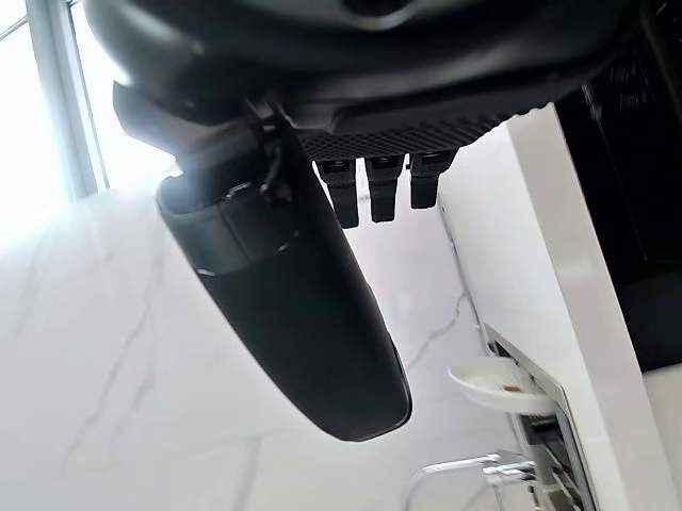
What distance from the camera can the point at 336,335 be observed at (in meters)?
0.07

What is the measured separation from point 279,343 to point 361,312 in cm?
2.0

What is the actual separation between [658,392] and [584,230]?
162mm

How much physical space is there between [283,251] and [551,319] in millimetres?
310

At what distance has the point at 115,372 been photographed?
0.94 meters

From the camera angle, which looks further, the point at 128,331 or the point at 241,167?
the point at 128,331

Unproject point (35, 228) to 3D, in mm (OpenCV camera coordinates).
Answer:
(-991, -117, 1037)

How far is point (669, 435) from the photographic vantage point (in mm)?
279

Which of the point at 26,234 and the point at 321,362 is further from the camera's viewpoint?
the point at 26,234

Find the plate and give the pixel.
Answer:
[500,384]

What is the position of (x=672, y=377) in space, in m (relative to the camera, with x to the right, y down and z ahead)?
(0.296, 0.101, 0.280)

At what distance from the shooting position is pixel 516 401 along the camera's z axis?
17.74 inches

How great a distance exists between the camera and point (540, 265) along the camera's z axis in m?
0.28

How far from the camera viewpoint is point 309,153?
74mm

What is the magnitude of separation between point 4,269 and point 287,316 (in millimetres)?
1476

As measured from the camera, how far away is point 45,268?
101.5 centimetres

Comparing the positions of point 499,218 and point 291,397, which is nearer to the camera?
point 291,397

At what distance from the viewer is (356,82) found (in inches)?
1.99
